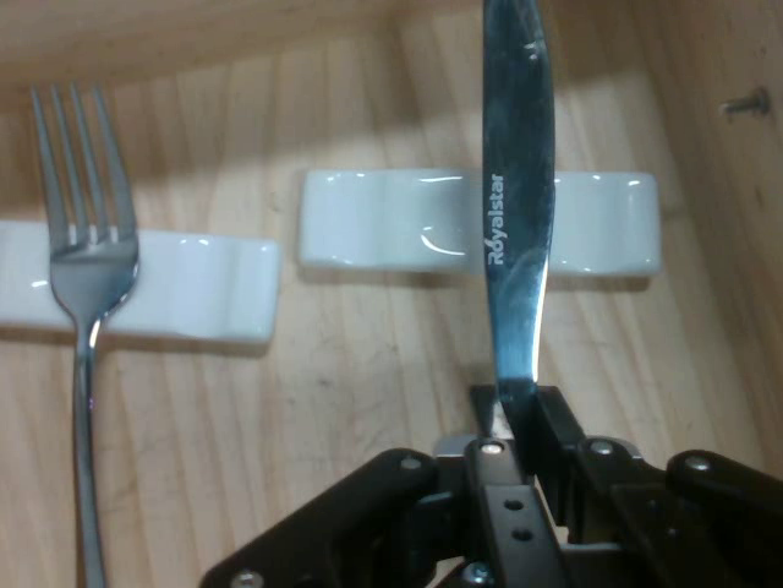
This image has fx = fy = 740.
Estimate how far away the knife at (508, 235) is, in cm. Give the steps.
Actual span ≈ 1.6 cm
Endpoints: (483, 235), (551, 235)
Span in the image = 551 - 483 = 68 px
Distance from the camera = focal length × actual span / span in the image = 740 × 1.6 / 68 = 17.4 cm
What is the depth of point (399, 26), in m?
0.27
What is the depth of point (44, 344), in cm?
25.2
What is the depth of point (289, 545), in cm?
10.6
